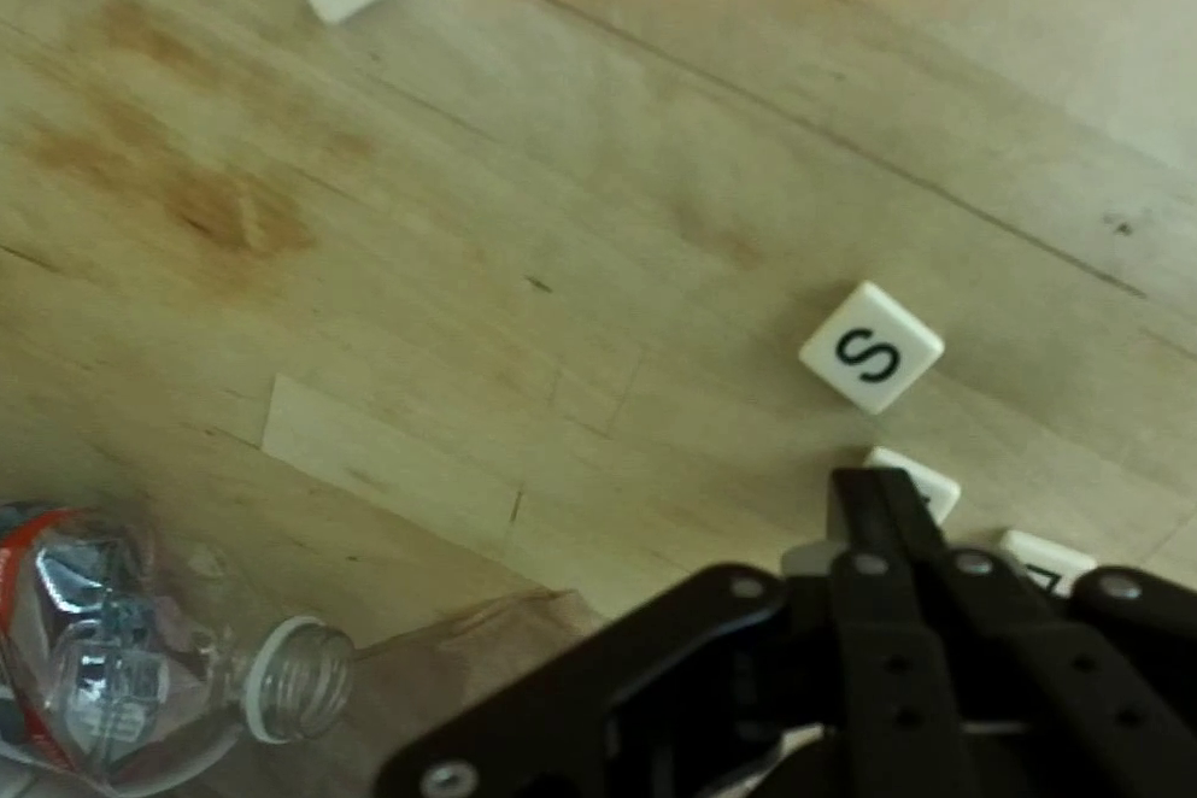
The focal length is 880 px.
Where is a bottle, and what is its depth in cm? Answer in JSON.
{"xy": [112, 652], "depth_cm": 19.0}
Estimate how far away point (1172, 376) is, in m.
0.153
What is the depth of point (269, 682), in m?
0.194
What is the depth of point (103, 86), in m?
0.163
